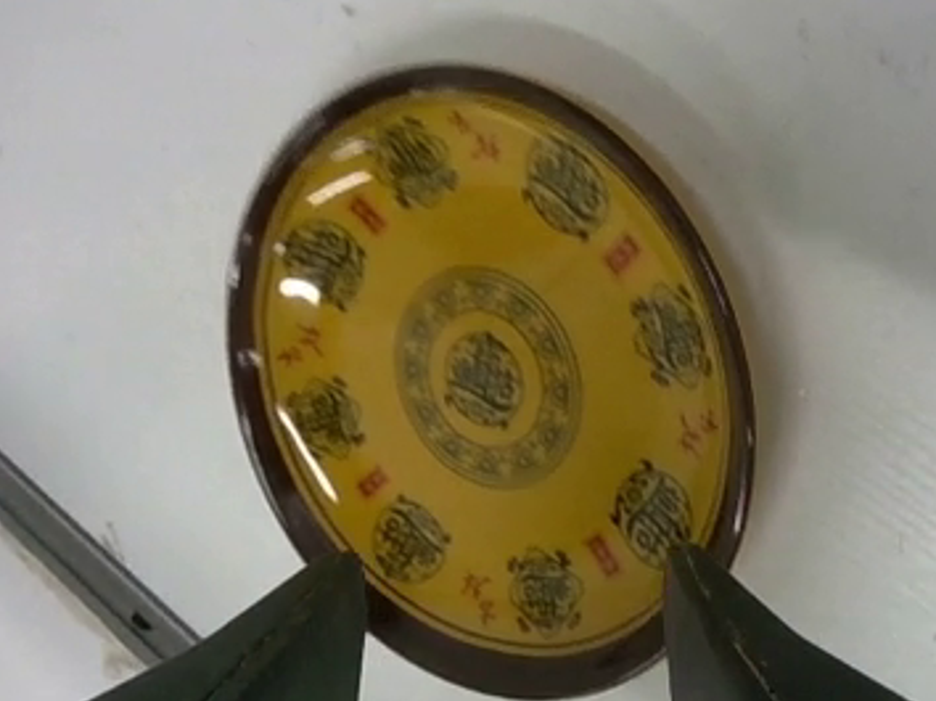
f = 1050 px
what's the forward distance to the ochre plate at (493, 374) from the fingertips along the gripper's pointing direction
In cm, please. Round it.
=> 9 cm
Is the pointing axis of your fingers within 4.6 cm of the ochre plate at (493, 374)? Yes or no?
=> no
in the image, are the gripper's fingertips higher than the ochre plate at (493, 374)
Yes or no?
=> no
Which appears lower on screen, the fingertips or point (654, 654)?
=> point (654, 654)
